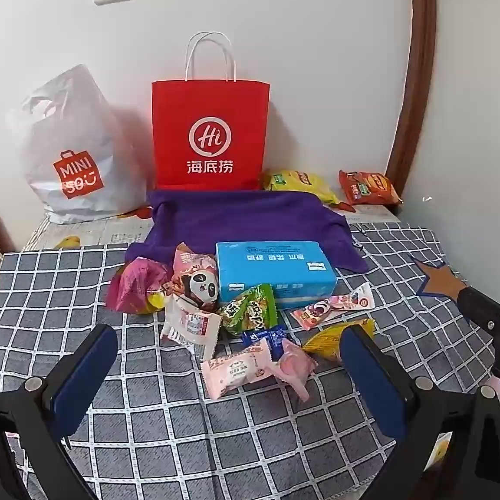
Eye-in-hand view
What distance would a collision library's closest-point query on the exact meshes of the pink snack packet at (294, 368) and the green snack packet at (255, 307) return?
1.0 in

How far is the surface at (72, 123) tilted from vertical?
15 deg

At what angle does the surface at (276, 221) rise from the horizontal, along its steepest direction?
1 deg

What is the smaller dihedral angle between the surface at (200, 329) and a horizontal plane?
67 deg

